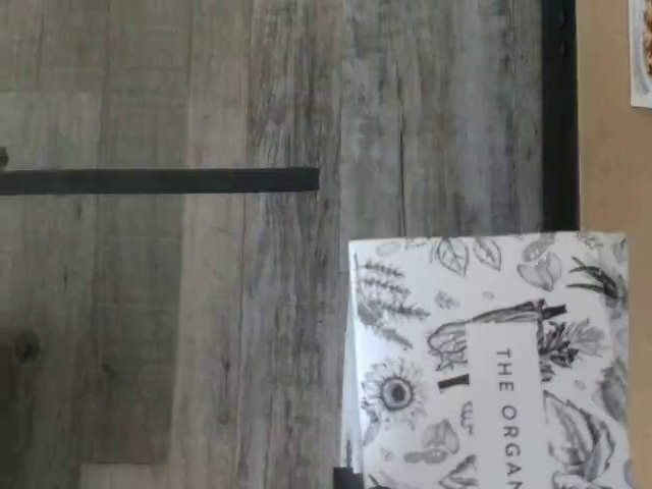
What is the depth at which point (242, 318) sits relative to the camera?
1.489 ft

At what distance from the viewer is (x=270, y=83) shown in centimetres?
47.7

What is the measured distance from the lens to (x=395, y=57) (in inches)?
18.81

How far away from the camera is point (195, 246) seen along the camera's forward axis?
18.17 inches

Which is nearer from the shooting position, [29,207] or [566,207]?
[566,207]

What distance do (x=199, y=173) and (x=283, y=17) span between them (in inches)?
5.50

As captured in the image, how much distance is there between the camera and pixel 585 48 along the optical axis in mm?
401

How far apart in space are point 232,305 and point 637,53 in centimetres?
31.9

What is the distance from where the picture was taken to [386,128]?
471 millimetres

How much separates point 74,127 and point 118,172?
0.163ft

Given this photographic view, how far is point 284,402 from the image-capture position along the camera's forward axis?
1.460ft

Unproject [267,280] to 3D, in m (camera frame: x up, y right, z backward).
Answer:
(-0.019, -0.050, -0.457)

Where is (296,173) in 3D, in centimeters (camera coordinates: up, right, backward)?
(6.2, -2.9, -46.7)

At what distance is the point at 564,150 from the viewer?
42.9 centimetres

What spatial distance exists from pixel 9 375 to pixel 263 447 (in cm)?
19.3

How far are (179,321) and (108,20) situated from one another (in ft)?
0.798

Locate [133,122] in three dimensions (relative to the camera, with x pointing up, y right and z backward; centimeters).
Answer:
(10.2, -15.4, -47.5)

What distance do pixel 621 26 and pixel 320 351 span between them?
298mm

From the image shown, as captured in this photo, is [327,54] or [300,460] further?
[327,54]

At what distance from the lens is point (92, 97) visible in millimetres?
478

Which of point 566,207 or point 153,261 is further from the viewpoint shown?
point 153,261
